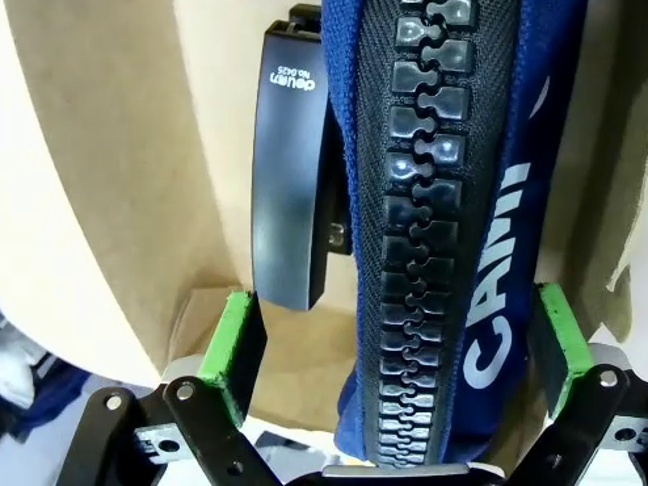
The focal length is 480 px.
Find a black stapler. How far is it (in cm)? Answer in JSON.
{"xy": [287, 184], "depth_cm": 17.1}
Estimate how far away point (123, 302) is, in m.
0.182
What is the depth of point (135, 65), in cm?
17.3
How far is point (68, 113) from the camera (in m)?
0.144
